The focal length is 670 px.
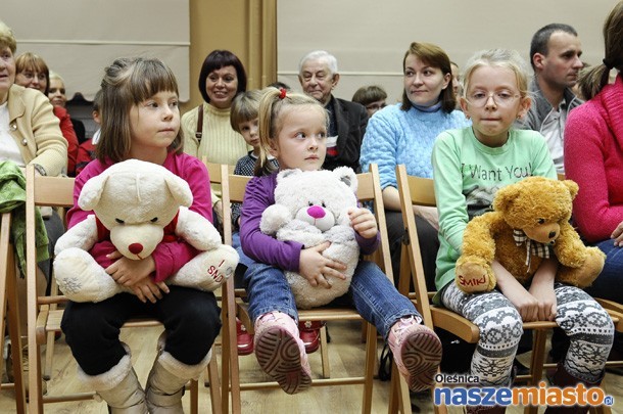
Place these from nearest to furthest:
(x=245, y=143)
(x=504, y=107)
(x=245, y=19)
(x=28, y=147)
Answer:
(x=504, y=107)
(x=28, y=147)
(x=245, y=143)
(x=245, y=19)

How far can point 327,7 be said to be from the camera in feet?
16.0

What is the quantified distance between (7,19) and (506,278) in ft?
13.4

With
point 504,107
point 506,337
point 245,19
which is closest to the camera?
point 506,337

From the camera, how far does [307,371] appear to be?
1.55 metres

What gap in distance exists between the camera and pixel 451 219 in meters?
1.88

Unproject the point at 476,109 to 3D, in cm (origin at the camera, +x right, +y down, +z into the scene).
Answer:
(49, -29, 198)

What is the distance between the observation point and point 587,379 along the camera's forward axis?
1702 mm

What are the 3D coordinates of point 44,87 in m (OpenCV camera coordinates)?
(-1.33, -0.59, 3.33)

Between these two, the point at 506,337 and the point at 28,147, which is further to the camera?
the point at 28,147

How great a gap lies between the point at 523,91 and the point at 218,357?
1531 mm

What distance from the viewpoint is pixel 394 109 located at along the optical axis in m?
2.62

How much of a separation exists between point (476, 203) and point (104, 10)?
3562 millimetres

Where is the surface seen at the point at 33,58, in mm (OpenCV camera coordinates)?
(-1338, -712, 3229)

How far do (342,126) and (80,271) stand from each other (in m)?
1.90

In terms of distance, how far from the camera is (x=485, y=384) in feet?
5.43

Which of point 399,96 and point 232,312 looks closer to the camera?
point 232,312

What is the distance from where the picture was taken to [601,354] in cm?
167

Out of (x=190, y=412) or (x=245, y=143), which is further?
(x=245, y=143)

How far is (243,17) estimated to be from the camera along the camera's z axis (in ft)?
15.5

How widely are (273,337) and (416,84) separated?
142cm

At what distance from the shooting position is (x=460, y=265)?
172 centimetres

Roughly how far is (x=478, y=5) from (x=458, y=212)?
356 centimetres
